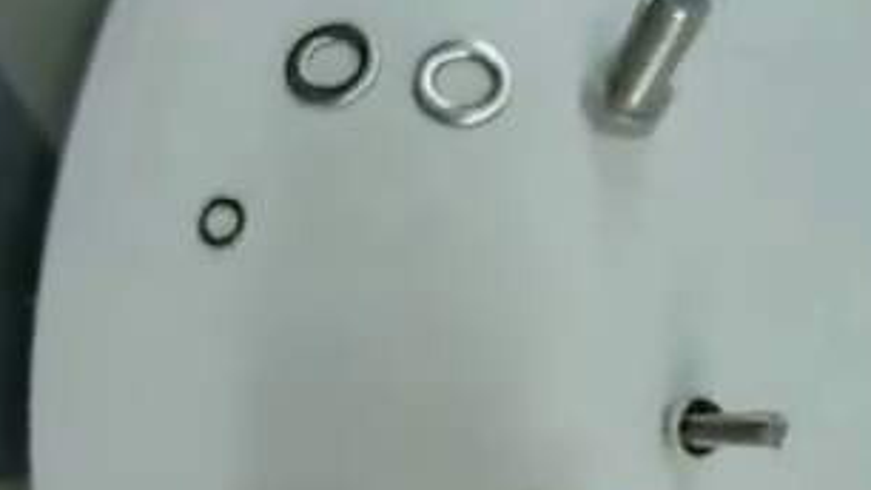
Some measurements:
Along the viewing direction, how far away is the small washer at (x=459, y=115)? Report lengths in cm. The small washer at (x=459, y=115) sits about 20.6 centimeters away.
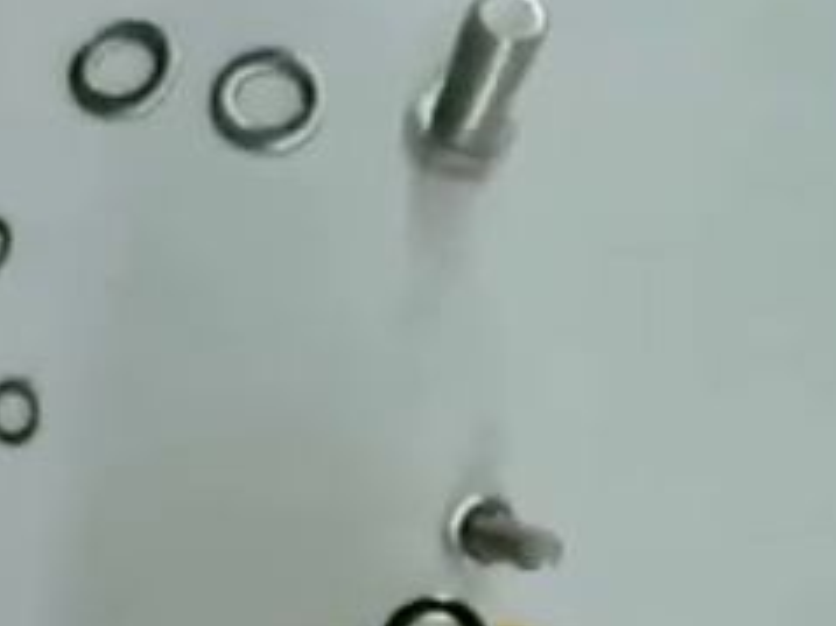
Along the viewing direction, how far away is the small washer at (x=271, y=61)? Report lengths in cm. The small washer at (x=271, y=61) sits about 22.1 centimeters away.
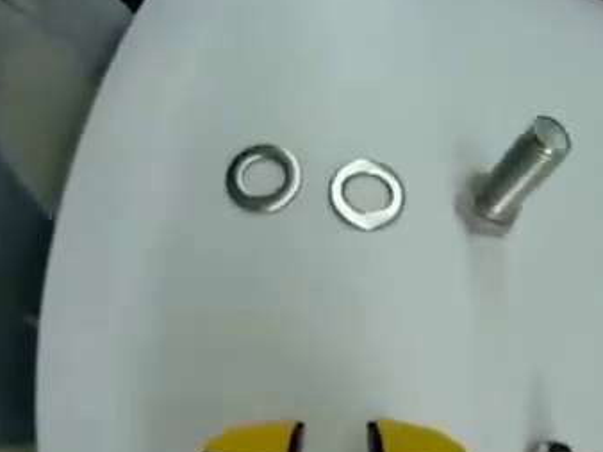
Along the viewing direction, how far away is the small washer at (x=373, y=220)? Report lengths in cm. The small washer at (x=373, y=220) sits about 16.8 centimeters away.
